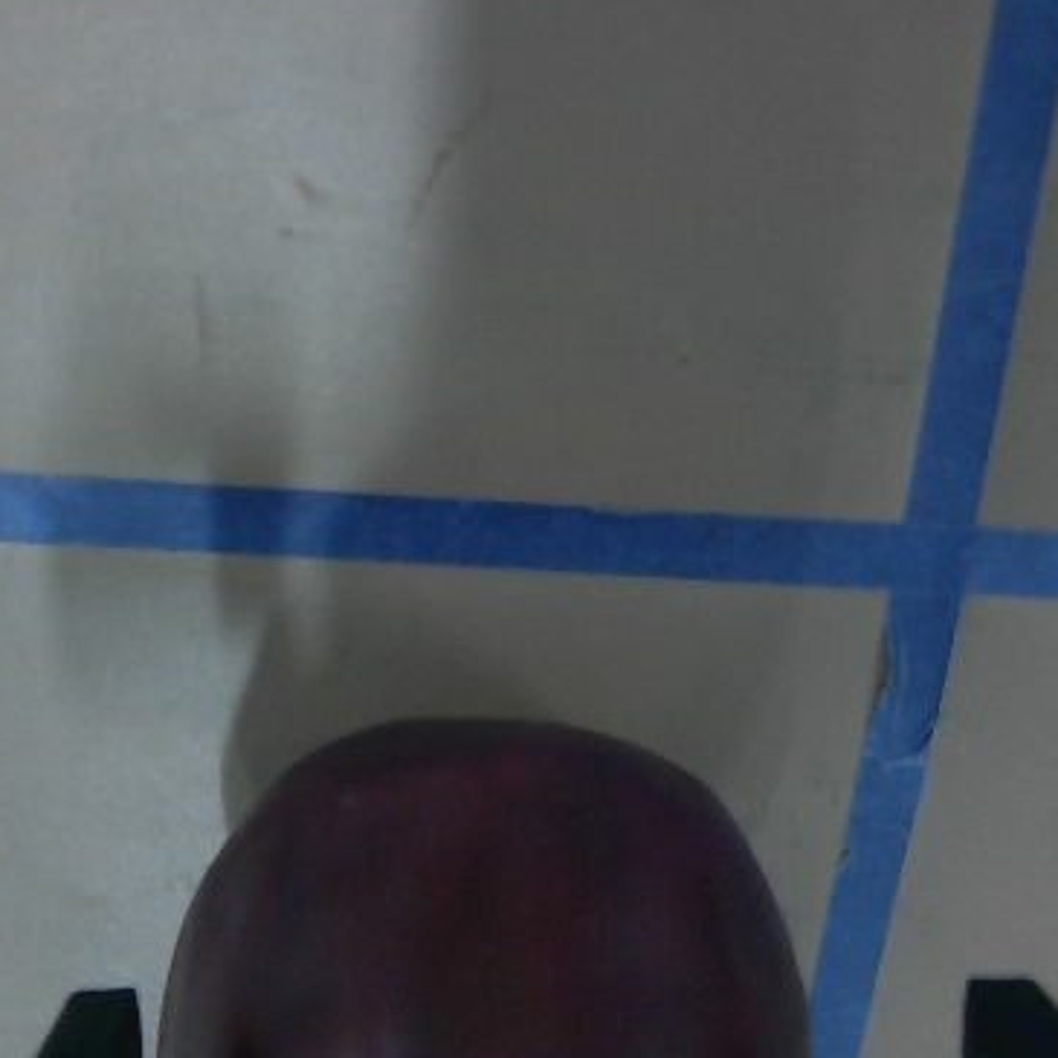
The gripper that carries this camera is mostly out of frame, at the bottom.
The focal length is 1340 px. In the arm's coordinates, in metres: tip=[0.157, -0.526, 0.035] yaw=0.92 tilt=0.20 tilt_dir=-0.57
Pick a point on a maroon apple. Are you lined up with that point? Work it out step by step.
Maroon apple: at (485, 975)
Spot straight below the gripper: (519, 831)
Gap right in the picture ≈ -0.008 m
Gap up in the picture ≈ 0.020 m (measured in the arm's xy plane; from this camera angle, the point appears below the landing spot)
Picture right, in the arm's axes = (cos(yaw), sin(yaw)) = (cos(0.92), sin(0.92)) = (0.606, 0.796)
Picture up, in the arm's axes = (-sin(yaw), cos(yaw)) = (-0.796, 0.606)
Move = gap right × picture right + gap up × picture up = -0.008 × (0.606, 0.796) + 0.020 × (-0.796, 0.606) = (-0.021, 0.006) m
Target = tip + move = (0.157, -0.526) + (-0.021, 0.006) = (0.136, -0.520) m
Distance to move = √((-0.021)² + 0.006²) = 0.022 m
Lined up (within 0.02 m)? 0.022 ≥ 0.02, so no
